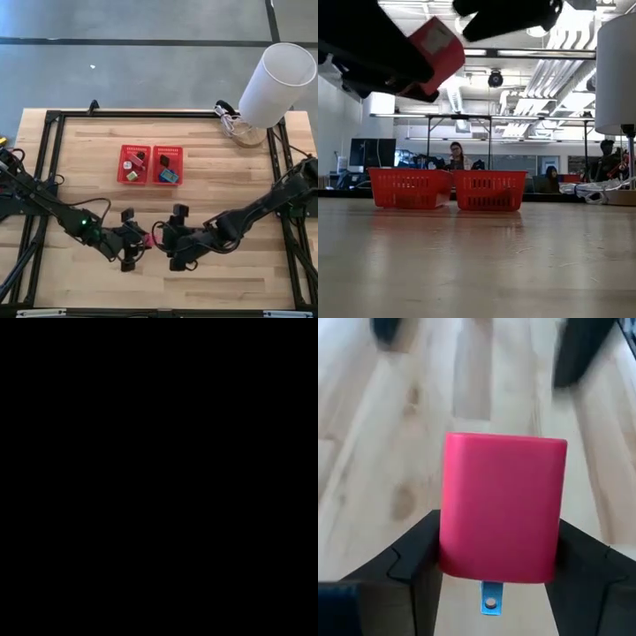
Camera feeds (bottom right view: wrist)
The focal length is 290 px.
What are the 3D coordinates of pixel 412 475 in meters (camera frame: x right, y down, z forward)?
(-0.056, -0.001, 0.242)

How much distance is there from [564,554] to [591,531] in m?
0.16

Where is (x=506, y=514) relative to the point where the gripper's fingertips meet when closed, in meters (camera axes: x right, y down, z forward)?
(0.003, -0.010, -0.036)

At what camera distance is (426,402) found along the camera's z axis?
0.30 m

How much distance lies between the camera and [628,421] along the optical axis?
306 millimetres

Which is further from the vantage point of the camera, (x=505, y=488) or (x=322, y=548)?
(x=322, y=548)

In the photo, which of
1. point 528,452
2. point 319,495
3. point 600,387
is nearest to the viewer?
point 528,452

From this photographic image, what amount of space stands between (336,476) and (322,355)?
0.18 meters

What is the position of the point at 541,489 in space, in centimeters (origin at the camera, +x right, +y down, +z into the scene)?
(1.6, 0.3, 7.3)

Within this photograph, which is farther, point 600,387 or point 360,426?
point 600,387

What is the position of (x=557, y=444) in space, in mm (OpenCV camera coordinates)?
(20, -8, 73)

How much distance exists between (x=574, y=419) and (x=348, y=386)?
24.1cm

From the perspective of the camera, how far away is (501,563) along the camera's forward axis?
0.07 meters

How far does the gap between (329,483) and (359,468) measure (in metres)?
0.03

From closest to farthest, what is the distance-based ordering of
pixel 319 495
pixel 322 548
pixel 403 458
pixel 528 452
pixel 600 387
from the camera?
1. pixel 528 452
2. pixel 322 548
3. pixel 319 495
4. pixel 403 458
5. pixel 600 387

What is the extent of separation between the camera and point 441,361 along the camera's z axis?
33.8 cm

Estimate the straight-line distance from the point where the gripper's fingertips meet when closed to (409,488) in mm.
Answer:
138

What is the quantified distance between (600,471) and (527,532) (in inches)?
8.42

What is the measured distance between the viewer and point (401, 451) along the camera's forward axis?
25.6 centimetres

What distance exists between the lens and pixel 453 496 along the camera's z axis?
7.4cm

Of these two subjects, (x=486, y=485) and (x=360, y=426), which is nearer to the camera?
(x=486, y=485)

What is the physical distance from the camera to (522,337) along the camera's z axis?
385 mm

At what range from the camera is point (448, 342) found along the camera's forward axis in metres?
0.36

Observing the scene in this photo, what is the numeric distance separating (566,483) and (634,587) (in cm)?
20.1

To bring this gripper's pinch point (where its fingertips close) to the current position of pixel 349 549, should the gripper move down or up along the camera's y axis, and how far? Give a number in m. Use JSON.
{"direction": "down", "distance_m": 0.032}

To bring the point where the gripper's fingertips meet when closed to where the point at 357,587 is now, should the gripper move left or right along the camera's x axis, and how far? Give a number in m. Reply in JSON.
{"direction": "left", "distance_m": 0.022}

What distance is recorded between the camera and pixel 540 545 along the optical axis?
0.07m
